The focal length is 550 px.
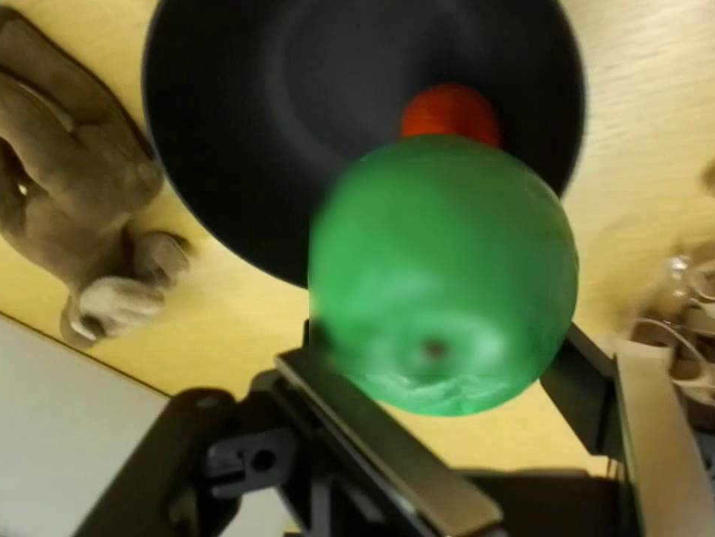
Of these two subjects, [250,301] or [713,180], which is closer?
[713,180]

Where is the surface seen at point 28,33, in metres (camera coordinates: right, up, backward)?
(-0.161, 0.115, -0.264)

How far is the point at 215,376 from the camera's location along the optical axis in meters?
0.462

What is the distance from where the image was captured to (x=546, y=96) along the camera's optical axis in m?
0.214

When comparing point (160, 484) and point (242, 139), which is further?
point (242, 139)

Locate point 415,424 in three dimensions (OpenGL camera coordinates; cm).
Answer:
(4.8, -12.9, -45.4)

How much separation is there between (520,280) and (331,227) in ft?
0.151

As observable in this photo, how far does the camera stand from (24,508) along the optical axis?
38.9cm

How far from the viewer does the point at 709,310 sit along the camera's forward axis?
0.297m

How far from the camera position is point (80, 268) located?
0.315m

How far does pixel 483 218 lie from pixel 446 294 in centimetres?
2.0

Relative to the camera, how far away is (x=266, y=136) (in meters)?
0.278

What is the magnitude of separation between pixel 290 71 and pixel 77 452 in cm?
34.8

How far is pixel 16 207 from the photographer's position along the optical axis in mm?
296

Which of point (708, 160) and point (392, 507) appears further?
point (708, 160)

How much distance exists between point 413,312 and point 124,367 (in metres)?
0.424

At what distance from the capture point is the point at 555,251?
133 mm

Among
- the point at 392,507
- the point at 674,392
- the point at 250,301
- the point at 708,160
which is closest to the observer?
the point at 392,507

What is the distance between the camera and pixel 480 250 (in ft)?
0.404

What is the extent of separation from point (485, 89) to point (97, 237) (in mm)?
222

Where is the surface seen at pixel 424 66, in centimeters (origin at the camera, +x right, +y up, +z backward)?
(3.0, 9.1, -24.9)

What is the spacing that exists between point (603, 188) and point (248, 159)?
180mm

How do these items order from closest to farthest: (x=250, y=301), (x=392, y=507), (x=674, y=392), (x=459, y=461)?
(x=392, y=507) → (x=674, y=392) → (x=250, y=301) → (x=459, y=461)
